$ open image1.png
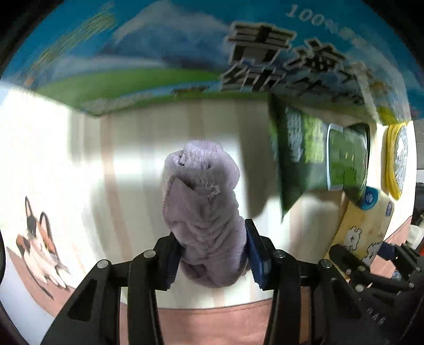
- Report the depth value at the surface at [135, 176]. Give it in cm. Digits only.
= 14
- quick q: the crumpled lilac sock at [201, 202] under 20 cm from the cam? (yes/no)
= yes
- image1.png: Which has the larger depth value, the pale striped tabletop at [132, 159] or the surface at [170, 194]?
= pale striped tabletop at [132, 159]
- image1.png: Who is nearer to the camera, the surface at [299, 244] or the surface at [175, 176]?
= surface at [175, 176]
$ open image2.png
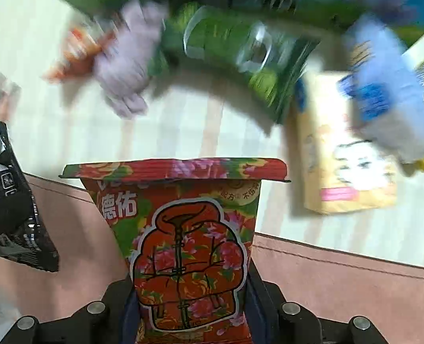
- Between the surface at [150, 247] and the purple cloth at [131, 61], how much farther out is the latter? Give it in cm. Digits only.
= 8
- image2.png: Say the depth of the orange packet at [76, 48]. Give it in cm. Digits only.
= 17
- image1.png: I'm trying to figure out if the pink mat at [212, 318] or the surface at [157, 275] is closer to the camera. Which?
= surface at [157, 275]
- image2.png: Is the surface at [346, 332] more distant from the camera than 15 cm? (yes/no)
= no
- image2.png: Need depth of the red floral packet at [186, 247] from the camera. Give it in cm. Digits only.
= 9
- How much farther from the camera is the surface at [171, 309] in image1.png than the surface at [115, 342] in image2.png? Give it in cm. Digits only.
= 9
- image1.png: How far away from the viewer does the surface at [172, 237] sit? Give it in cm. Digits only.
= 9
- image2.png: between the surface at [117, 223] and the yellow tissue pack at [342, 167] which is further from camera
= yellow tissue pack at [342, 167]
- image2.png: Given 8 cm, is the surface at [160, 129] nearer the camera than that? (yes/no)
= no
